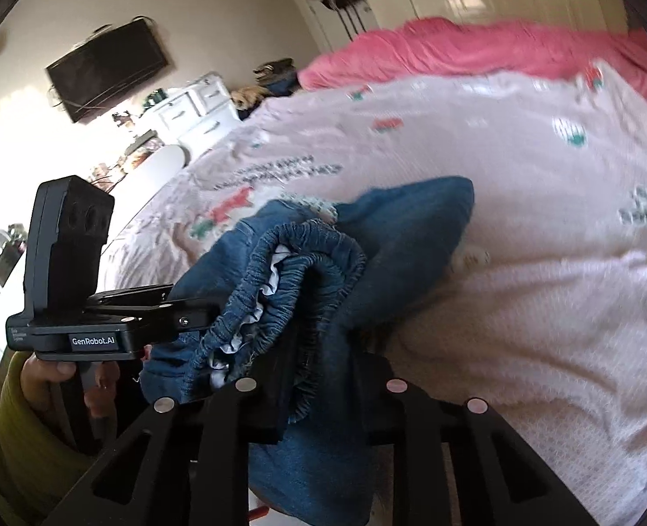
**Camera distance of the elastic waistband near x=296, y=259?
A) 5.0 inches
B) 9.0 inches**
A

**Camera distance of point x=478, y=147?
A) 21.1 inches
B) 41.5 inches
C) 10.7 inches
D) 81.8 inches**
C

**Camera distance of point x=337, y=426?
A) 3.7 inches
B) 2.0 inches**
A

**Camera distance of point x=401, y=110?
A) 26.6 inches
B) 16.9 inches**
B

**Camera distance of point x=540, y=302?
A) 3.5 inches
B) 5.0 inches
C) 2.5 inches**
B

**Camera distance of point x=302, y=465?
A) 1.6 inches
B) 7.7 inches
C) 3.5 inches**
C

